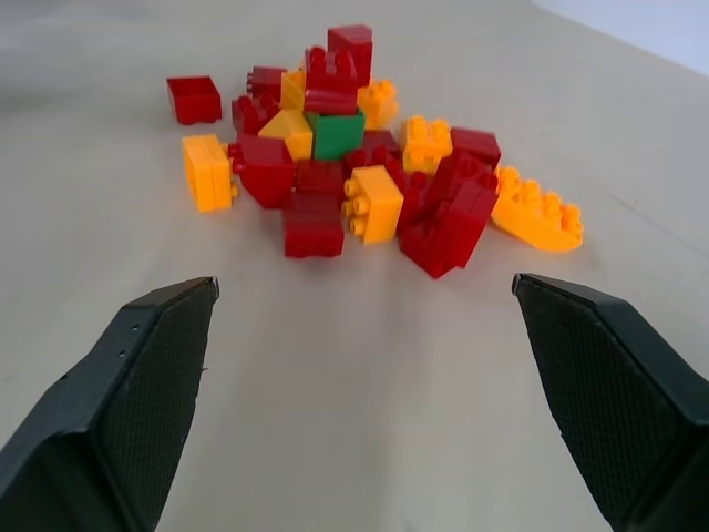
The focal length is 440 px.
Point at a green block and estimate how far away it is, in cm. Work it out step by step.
Location: (336, 134)
Edges: (313, 137), (362, 133)
Apparent span = sqrt((362 - 313)^2 + (137 - 133)^2) = 49 px
Real span: about 3.1 cm
Depth = focal length * real span / apparent span = 440 * 3.1 / 49 = 27.8 cm
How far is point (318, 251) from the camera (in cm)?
23.3
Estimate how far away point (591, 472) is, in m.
0.073
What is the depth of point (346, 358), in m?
0.196
